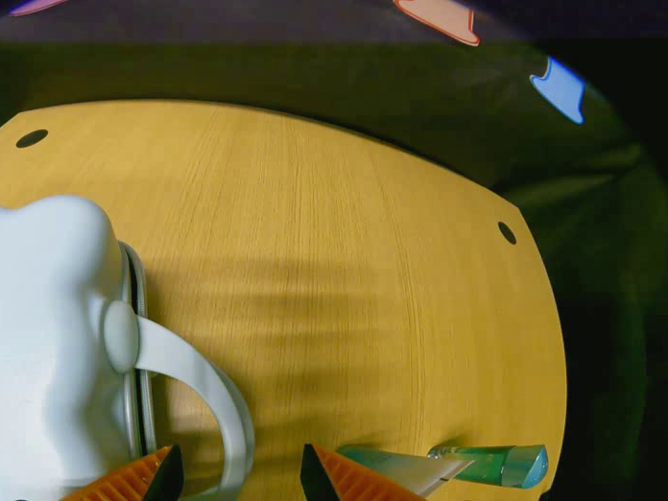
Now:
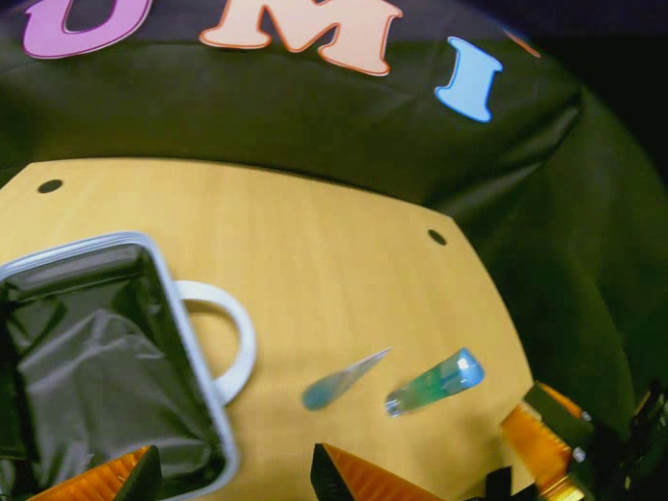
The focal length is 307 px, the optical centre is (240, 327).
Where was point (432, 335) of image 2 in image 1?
[491, 355]
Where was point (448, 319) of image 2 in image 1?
[501, 340]
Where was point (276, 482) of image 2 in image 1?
hidden
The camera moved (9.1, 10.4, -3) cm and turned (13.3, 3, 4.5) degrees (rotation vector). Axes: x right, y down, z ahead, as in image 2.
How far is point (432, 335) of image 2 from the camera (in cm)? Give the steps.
In image 1: (491, 355)
Lens distortion: too large to triangulate
Depth by eye ≈ 42.3 cm
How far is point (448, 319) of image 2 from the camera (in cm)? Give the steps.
In image 1: (501, 340)
Lens distortion: too large to triangulate
Depth by eye ≈ 45.0 cm
